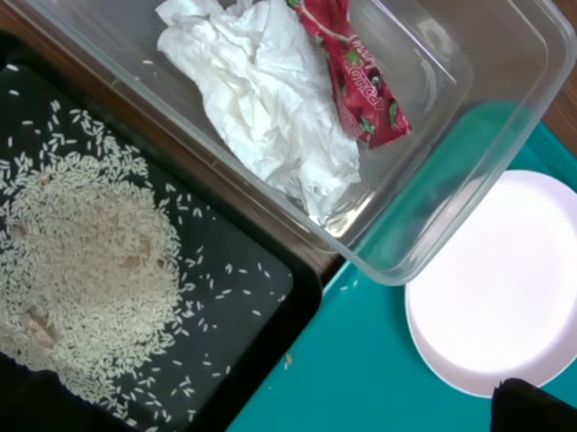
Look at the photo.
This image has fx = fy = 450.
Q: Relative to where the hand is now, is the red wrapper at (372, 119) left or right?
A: Right.
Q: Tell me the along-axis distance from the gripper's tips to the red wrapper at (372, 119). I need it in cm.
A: About 22.3 cm.
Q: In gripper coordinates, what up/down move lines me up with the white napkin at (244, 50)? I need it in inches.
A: Up: 2.1 in.
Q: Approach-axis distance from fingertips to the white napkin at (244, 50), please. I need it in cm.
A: About 23.9 cm.
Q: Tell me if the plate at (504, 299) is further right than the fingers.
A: Yes.
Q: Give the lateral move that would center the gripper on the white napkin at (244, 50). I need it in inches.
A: Left: 0.9 in.
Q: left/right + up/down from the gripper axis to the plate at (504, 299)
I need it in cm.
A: Right: 19.0 cm, down: 14.1 cm.
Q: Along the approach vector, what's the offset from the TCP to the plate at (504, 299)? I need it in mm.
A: About 247 mm.
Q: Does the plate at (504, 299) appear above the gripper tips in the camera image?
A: Yes.
